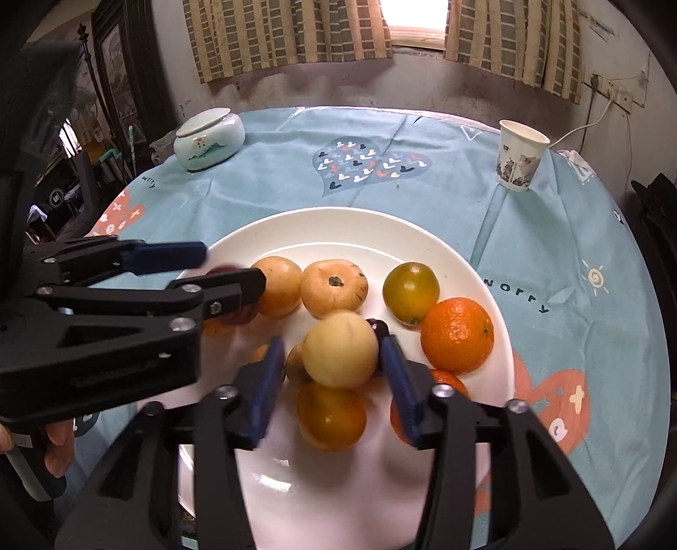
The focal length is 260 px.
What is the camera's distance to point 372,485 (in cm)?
11.5

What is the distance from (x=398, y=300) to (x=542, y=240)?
0.644 ft

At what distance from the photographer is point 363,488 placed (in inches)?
4.48

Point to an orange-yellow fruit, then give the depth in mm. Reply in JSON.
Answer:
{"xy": [331, 416], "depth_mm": 116}

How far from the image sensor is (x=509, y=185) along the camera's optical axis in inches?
10.56

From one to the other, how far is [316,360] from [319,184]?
0.250 metres

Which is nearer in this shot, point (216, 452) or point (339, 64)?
point (216, 452)

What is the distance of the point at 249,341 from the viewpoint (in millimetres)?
182

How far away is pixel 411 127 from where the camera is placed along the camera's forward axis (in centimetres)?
38.2

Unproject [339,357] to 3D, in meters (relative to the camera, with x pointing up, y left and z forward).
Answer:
(-0.035, -0.002, 0.110)

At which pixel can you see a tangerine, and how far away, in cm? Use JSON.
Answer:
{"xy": [458, 335], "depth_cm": 12.6}

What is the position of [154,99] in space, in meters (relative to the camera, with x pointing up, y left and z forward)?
(1.006, 1.027, 0.940)

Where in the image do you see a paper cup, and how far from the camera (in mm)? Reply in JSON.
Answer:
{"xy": [519, 155], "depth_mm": 234}

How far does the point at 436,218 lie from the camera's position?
0.251 meters

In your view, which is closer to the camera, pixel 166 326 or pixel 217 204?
pixel 166 326

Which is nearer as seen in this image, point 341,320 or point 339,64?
point 341,320

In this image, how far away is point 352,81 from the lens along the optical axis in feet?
2.580

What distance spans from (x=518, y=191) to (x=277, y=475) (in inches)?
15.17

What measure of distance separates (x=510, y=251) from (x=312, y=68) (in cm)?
102.1

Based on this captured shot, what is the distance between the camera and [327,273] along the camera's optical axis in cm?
17.3

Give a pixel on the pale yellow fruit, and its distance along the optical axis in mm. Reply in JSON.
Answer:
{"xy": [340, 349], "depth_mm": 110}
